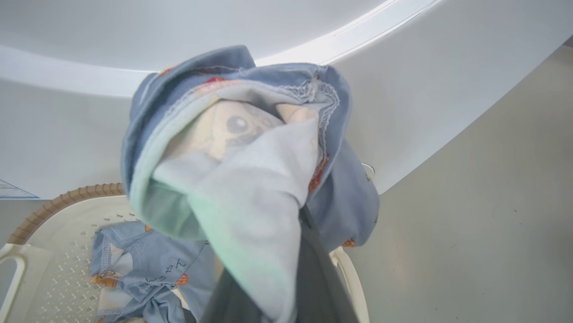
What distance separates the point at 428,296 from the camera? Maybe 318 mm.
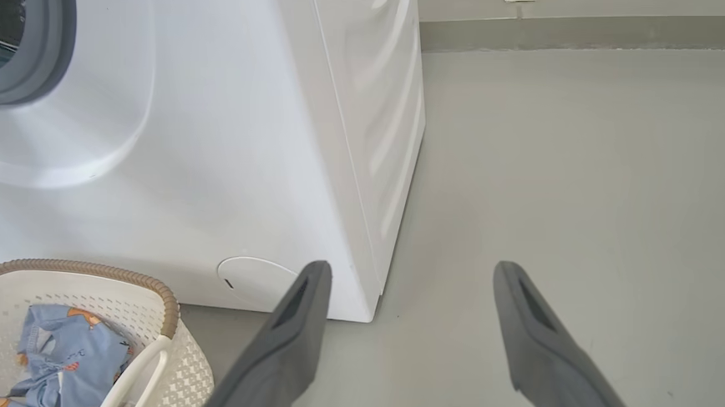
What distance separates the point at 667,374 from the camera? Maybe 377 mm.
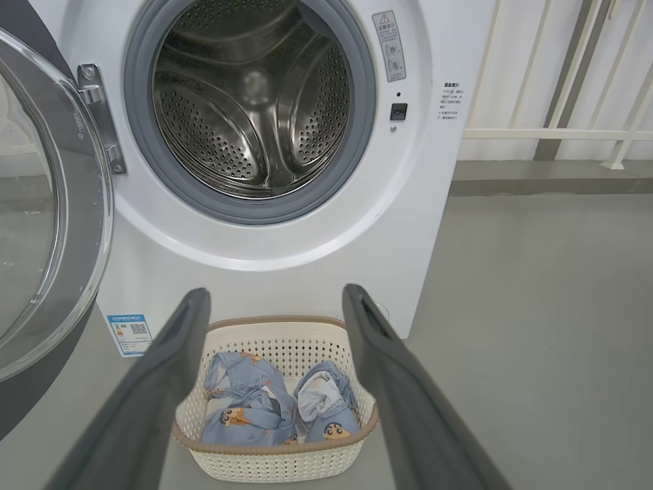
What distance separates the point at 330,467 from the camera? Maybe 437 mm.
